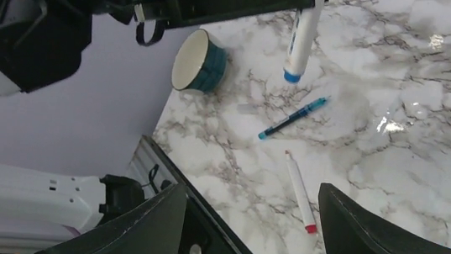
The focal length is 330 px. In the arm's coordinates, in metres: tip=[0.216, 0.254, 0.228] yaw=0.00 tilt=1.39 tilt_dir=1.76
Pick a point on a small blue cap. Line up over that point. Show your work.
Small blue cap: pixel (291, 78)
Spot straight below the gripper: (430, 243)
Offset right in the picture ≈ 0.009 m (measured parallel to the ground, though from here the point appears left of the landing spot)
Offset up in the picture ≈ 0.069 m
Picture right, in the arm's axes = (cos(yaw), sin(yaw)) = (cos(0.00), sin(0.00)) = (1.000, 0.000)
Picture up, in the arm's axes = (-sin(yaw), cos(yaw)) = (0.000, 1.000)
Move = offset right × picture right + offset up × picture up = 0.009 × (1.000, 0.000) + 0.069 × (0.000, 1.000) = (0.009, 0.069) m
Goal = tip + move = (0.216, 0.254) + (0.009, 0.069) = (0.225, 0.323) m
Length of the move = √(0.009² + 0.069²) = 0.070 m
Lined up already (within 0.02 m)? 0.070 ≥ 0.02, so no
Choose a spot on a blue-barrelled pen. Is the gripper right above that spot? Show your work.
Blue-barrelled pen: pixel (313, 106)
Spot straight below the gripper: (430, 243)
Offset right in the picture ≈ -0.099 m
Offset up in the picture ≈ 0.179 m
Picture right, in the arm's axes = (cos(yaw), sin(yaw)) = (cos(0.00), sin(0.00)) = (1.000, 0.000)
Picture up, in the arm's axes = (-sin(yaw), cos(yaw)) = (0.000, 1.000)
Move = offset right × picture right + offset up × picture up = -0.099 × (1.000, 0.000) + 0.179 × (0.000, 1.000) = (-0.099, 0.179) m
Goal = tip + move = (0.216, 0.254) + (-0.099, 0.179) = (0.117, 0.433) m
Length of the move = √((-0.099)² + 0.179²) = 0.205 m
Lined up (within 0.02 m)? 0.205 ≥ 0.02, so no
